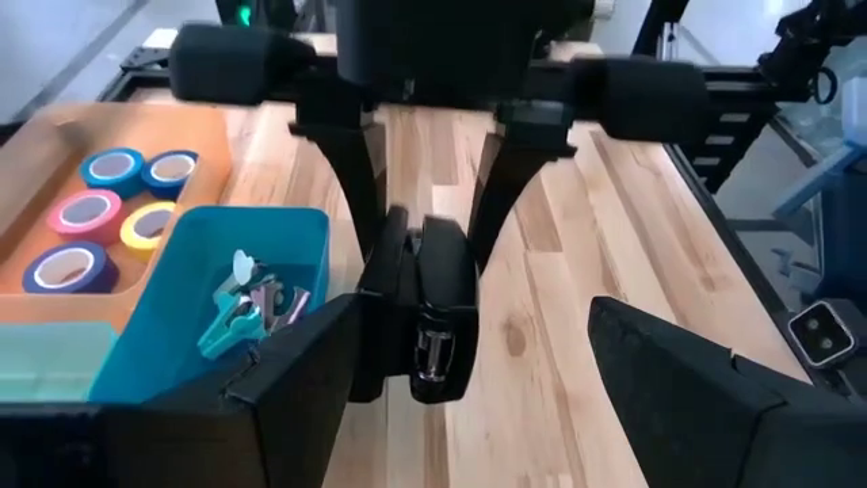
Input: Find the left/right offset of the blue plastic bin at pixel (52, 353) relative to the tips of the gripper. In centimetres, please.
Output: For the blue plastic bin at pixel (52, 353): 30.4 centimetres left.
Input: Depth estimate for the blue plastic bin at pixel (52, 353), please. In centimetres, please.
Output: I'd estimate 33.1 centimetres.
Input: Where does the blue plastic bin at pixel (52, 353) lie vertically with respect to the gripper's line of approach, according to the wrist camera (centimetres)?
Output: A correction of 13.3 centimetres down.
